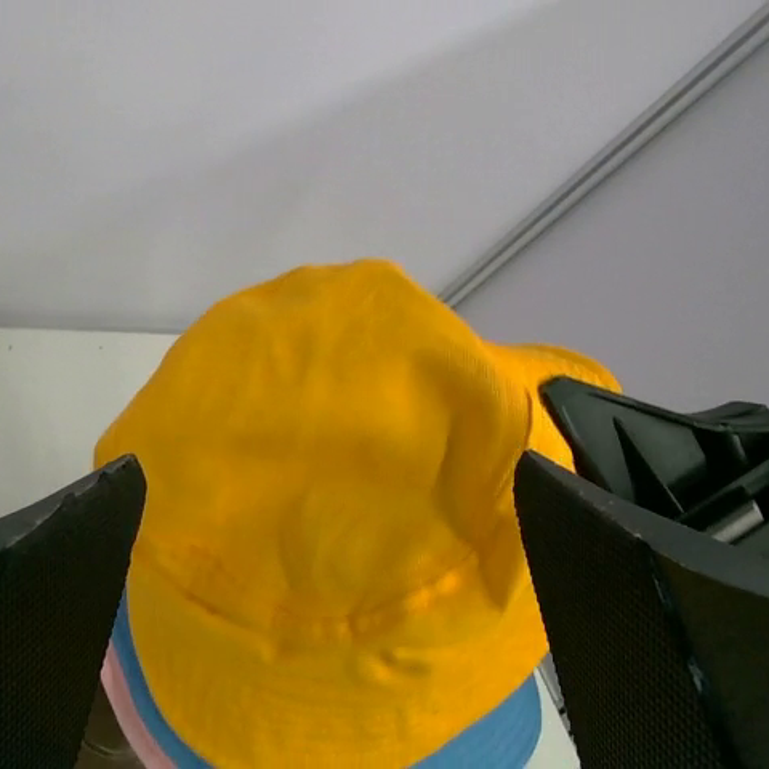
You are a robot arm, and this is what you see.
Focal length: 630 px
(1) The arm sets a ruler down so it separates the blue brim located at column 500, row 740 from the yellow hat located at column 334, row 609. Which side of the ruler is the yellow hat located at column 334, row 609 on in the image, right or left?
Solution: left
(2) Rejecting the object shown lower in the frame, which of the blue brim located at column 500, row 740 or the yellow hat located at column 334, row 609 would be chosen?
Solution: the yellow hat
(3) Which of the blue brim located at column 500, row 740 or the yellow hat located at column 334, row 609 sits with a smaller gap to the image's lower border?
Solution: the blue brim
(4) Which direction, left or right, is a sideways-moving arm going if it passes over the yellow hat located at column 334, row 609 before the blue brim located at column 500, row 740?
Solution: right
